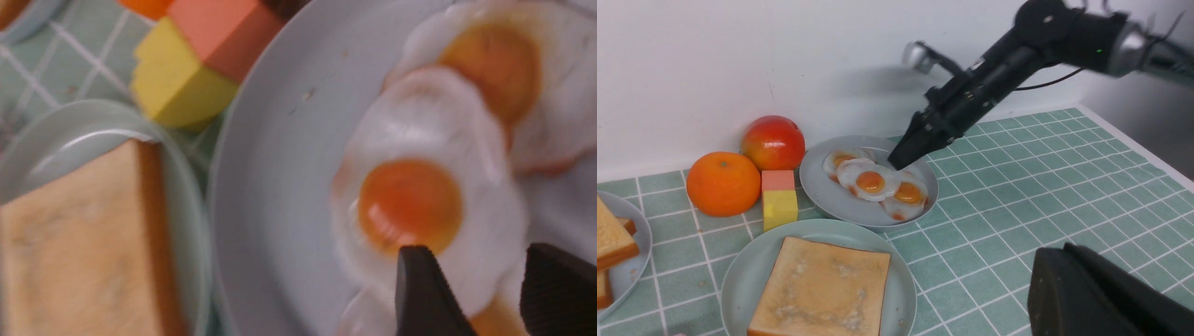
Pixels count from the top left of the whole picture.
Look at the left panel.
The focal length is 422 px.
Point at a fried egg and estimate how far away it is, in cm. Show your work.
Position in the image: (431, 198)
Edge pixels: (332, 227), (510, 173)
Size in pixels = √((510 − 332)² + (227 − 173)²) = 186 px
Physical size ≈ 7.0 cm
Distance from the camera = focal length × physical size / size in pixels = 422 × 7.0 / 186 = 15.9 cm
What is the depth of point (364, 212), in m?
0.16
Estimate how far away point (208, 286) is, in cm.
20.6
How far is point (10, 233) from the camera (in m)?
0.25
